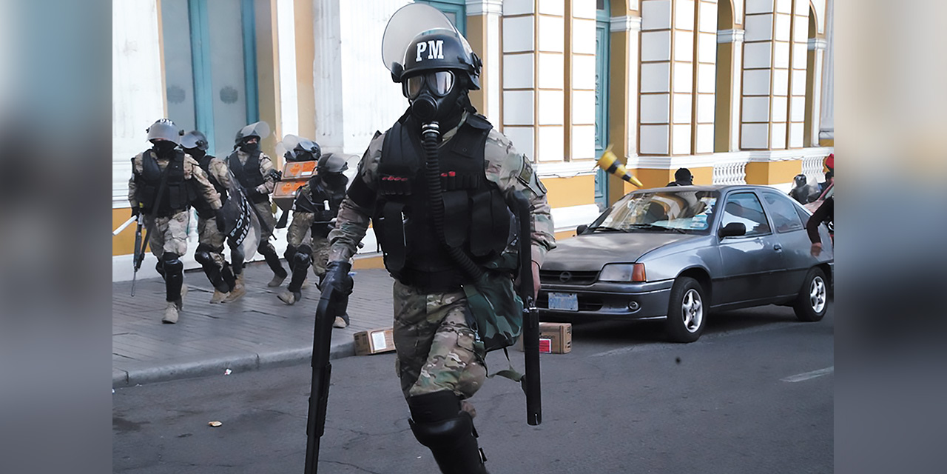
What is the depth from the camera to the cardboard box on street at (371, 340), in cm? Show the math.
Edge pixels: (354, 344), (393, 339)
True span across the view ≈ 34.1 cm
Apparent span = √((393 − 354)² + (344 − 339)²) = 39 px
Focal length ≈ 940 px
Depth = focal length × true span ÷ apparent span = 940 × 34.1 ÷ 39 = 821.9 cm
